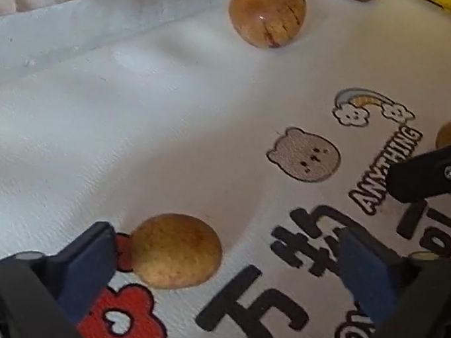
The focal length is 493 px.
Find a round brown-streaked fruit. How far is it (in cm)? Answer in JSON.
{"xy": [267, 9], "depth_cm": 29.0}
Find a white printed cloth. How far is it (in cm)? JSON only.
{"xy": [24, 159], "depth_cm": 18.8}
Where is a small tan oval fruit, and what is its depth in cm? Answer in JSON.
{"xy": [176, 249], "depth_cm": 14.5}
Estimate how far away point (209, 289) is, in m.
0.16
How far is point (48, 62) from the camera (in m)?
0.24
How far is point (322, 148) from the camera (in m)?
0.24
